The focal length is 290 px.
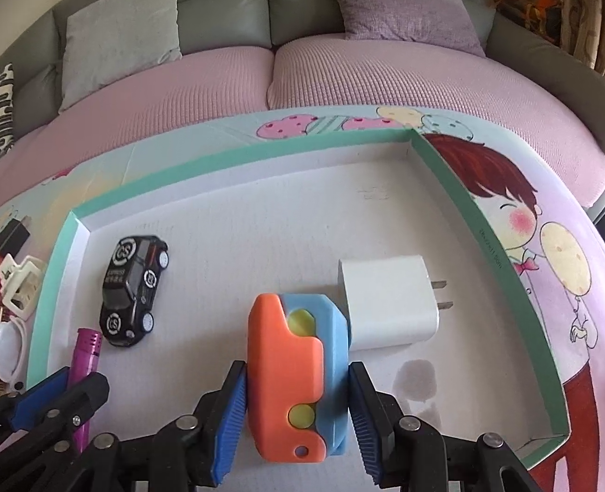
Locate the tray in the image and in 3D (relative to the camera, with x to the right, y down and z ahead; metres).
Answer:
(498, 269), at (0.113, 0.009, 0.138)

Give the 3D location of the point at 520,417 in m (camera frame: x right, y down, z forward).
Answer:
(0.121, 0.086, 0.102)

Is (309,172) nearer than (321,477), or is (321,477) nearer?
(321,477)

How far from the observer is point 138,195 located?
0.654 ft

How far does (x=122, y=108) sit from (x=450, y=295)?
566 millimetres

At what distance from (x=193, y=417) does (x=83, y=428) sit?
10.5 cm

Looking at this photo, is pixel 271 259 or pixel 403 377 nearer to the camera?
pixel 403 377

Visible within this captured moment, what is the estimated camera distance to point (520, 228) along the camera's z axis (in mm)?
173

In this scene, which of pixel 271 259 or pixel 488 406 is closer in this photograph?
pixel 488 406

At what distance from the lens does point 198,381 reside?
0.427 ft

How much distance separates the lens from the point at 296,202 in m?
0.199

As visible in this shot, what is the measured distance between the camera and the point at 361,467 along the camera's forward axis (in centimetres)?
10.1

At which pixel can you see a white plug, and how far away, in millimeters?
(388, 302), 122 millimeters

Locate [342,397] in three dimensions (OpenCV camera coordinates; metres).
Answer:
(0.016, 0.058, 0.099)

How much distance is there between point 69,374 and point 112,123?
17.16 inches

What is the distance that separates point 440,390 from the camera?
0.392 ft

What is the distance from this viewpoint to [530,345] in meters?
0.112

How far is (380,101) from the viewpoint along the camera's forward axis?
35.2 cm

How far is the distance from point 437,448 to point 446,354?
8.4 centimetres
